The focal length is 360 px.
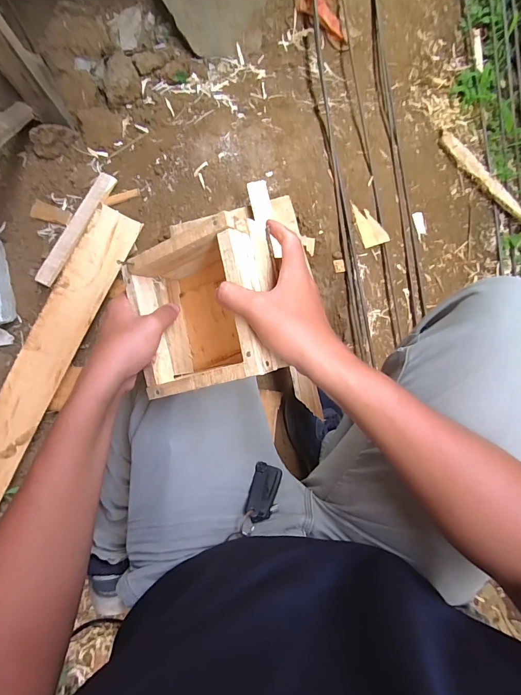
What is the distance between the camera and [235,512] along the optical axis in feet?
1.388

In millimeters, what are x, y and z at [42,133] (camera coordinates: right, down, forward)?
(-467, -459, 772)

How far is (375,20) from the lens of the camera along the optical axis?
0.923m

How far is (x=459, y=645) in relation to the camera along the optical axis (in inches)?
8.59

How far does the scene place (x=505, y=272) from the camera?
0.846m

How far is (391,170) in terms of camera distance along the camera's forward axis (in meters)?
0.846

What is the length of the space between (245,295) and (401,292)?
0.613m

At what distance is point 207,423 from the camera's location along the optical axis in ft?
1.442

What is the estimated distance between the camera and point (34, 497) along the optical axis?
11.82 inches

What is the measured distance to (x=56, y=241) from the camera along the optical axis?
784 mm

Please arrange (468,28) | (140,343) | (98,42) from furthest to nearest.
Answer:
(468,28)
(98,42)
(140,343)

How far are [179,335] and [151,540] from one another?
243 millimetres

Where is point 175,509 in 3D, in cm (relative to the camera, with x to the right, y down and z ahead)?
(-9.8, 18.7, 41.0)

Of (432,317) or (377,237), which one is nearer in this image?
(432,317)

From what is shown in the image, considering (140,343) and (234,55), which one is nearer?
(140,343)

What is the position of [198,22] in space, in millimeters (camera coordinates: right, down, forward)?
(-139, -734, 813)

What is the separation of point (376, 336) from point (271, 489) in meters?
0.460

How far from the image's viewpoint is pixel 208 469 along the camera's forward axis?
0.425m

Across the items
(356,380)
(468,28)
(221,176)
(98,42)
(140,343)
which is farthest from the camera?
(468,28)

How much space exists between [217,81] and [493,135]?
2.282 feet

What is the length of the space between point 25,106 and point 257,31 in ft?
1.842

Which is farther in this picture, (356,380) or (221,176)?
(221,176)

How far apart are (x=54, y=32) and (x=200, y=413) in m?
0.953
